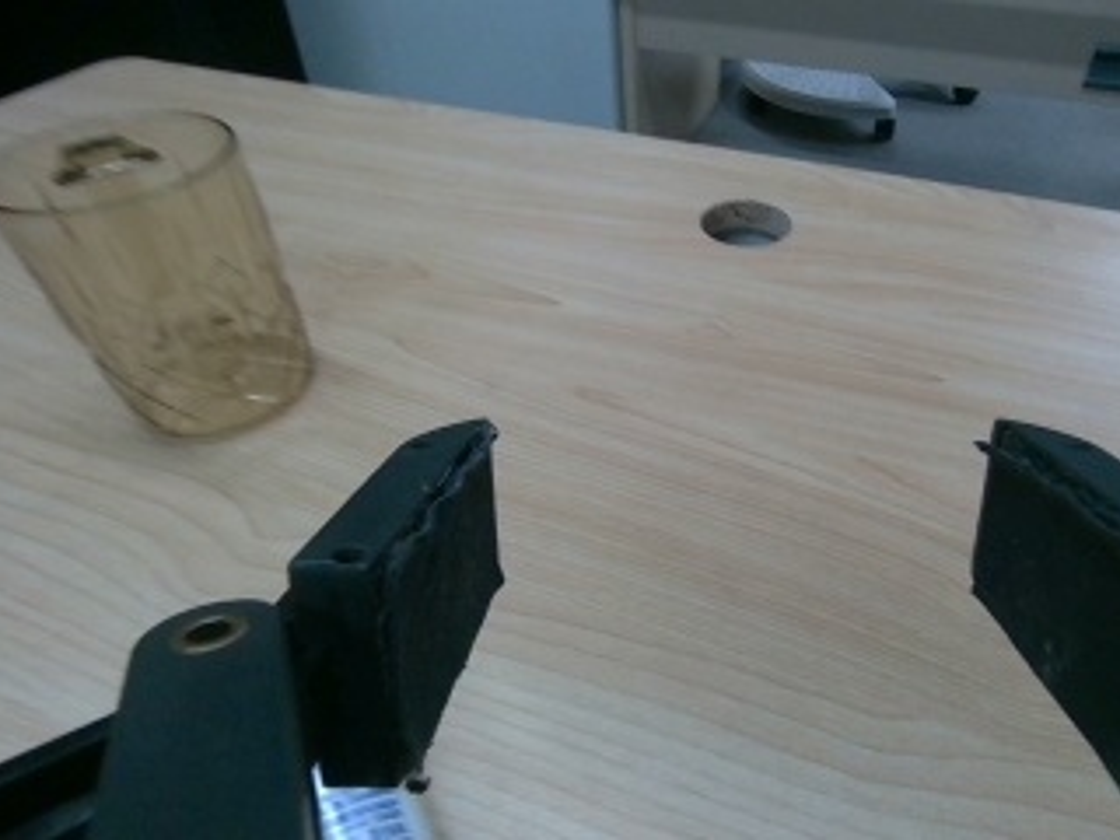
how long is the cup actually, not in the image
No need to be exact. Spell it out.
five inches

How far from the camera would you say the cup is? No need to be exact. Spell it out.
nine inches

